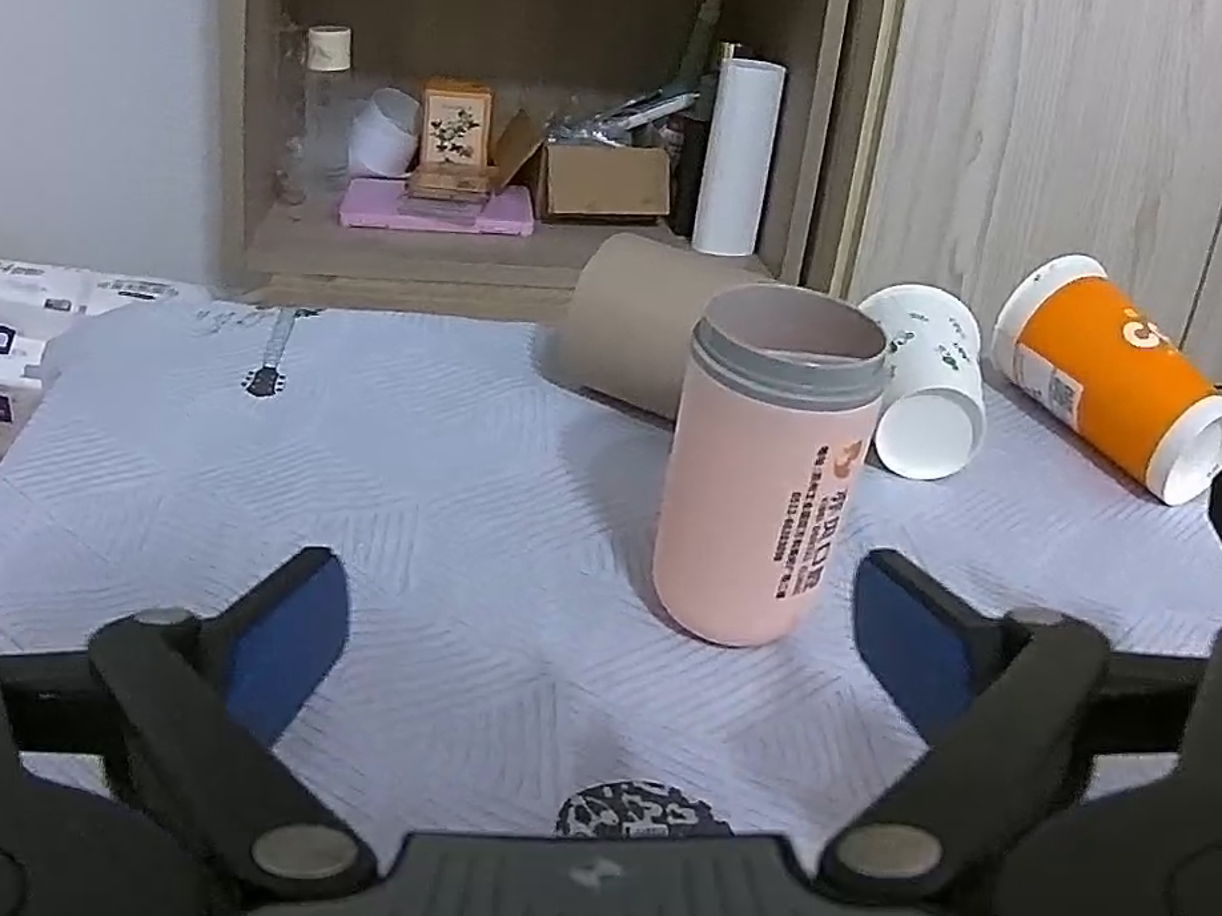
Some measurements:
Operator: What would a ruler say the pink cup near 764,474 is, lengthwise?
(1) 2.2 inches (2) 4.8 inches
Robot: (2) 4.8 inches
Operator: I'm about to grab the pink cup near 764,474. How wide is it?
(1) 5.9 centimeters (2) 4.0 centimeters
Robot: (1) 5.9 centimeters
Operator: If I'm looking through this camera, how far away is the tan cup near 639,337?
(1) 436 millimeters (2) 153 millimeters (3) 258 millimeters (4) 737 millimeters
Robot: (1) 436 millimeters
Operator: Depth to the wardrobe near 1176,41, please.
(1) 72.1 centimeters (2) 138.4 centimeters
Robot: (1) 72.1 centimeters
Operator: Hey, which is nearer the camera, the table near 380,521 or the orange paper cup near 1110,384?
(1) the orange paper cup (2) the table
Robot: (2) the table
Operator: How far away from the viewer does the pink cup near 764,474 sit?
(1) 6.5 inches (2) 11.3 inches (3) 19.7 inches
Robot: (2) 11.3 inches
